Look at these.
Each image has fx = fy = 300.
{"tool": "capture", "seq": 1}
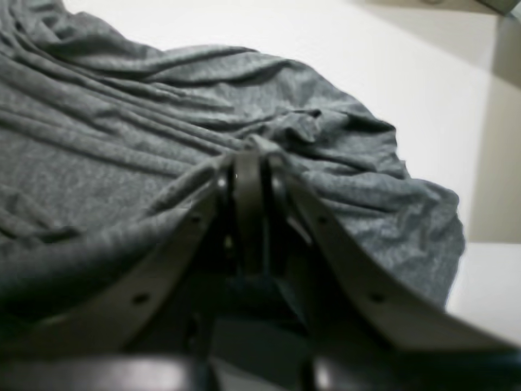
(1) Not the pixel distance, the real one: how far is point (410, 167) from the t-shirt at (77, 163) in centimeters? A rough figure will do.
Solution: Approximately 35 centimeters
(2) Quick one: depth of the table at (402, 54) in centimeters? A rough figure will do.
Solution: Approximately 38 centimeters
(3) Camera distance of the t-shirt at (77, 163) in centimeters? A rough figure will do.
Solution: Approximately 28 centimeters
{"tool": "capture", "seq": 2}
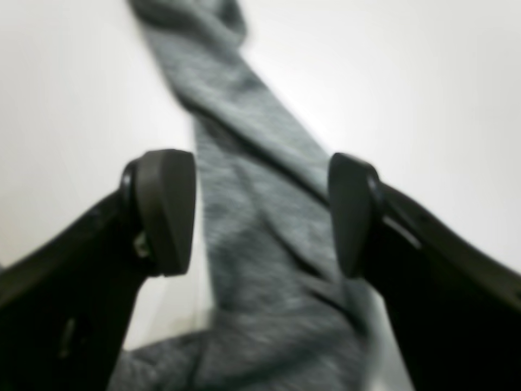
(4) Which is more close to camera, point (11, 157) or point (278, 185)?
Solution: Point (278, 185)
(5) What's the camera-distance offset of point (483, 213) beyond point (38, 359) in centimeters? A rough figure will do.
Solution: Approximately 9 centimeters
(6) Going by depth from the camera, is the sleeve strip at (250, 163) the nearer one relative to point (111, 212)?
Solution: No
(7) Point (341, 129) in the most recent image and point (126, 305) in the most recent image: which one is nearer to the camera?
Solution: Point (126, 305) in the most recent image
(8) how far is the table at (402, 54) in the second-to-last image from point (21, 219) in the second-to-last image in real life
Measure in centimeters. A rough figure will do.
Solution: Approximately 46 centimeters
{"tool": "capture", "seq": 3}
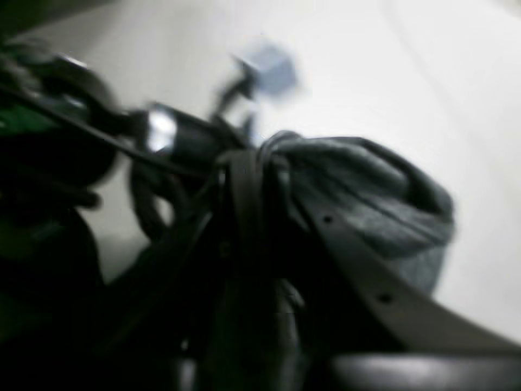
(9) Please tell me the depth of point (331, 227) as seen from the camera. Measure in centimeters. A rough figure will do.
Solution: Approximately 8 centimeters
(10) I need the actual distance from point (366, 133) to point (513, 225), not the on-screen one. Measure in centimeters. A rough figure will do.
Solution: Approximately 15 centimeters
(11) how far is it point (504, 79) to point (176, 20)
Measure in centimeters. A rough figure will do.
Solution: Approximately 42 centimeters
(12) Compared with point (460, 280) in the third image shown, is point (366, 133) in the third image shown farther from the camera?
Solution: Yes
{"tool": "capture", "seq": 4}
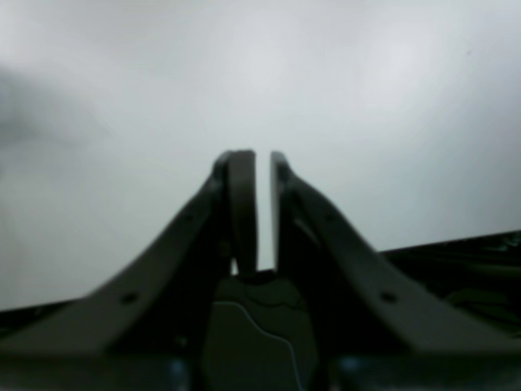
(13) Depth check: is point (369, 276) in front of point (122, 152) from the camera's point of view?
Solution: Yes
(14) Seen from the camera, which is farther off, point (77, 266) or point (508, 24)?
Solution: Point (508, 24)
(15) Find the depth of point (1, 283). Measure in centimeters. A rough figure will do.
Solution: Approximately 17 centimeters
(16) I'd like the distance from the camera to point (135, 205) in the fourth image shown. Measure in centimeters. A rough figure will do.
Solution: Approximately 19 centimeters
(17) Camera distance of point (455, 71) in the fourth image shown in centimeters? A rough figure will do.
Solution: Approximately 28 centimeters
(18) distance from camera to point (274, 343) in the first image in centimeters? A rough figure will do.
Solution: Approximately 24 centimeters
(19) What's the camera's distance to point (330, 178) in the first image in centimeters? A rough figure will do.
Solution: Approximately 31 centimeters
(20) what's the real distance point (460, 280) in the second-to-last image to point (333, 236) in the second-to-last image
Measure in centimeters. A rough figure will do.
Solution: Approximately 23 centimeters
